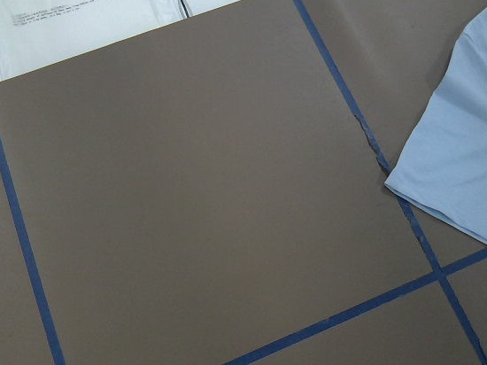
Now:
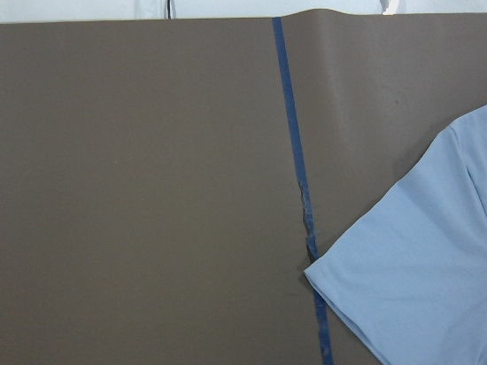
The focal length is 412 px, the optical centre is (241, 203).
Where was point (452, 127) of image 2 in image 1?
[465, 33]
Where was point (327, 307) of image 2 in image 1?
[411, 206]
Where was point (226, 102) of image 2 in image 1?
[275, 68]
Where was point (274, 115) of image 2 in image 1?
[317, 67]
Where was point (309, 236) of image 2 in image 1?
[378, 155]
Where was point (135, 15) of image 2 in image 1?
[157, 21]
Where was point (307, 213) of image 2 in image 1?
[371, 137]
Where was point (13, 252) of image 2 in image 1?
[155, 235]
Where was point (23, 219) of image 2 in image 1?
[152, 208]
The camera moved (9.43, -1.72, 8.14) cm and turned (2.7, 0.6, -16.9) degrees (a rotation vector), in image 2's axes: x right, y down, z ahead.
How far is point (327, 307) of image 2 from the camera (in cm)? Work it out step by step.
Match in image 1: (411, 206)
Lens distortion: small
Corrected for the turn = (411, 206) rotated by (-2.7, -0.6, 16.9) degrees = (396, 274)
Disparity in x = 396 − 327 = 69 px
Pixels from centre = 396 − 241 = 155 px
Depth = (focal length × move right − pixels from centre × move ahead) ÷ disparity = (412 × 9.43 − 155 × 8.14) ÷ 69 = (3885.16 − 1261.7) ÷ 69 = 2623.46 ÷ 69 = 38.0 cm
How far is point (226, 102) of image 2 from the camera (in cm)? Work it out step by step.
Match in image 1: (275, 68)
Lens distortion: small
Corrected for the turn = (275, 68) rotated by (-2.7, -0.6, 16.9) degrees = (305, 104)
Disparity in x = 305 − 226 = 79 px
Pixels from centre = 305 − 241 = 64 px
Depth = (focal length × move right − pixels from centre × move ahead) ÷ disparity = (412 × 9.43 − 64 × 8.14) ÷ 79 = (3885.16 − 520.96) ÷ 79 = 3364.2 ÷ 79 = 42.6 cm
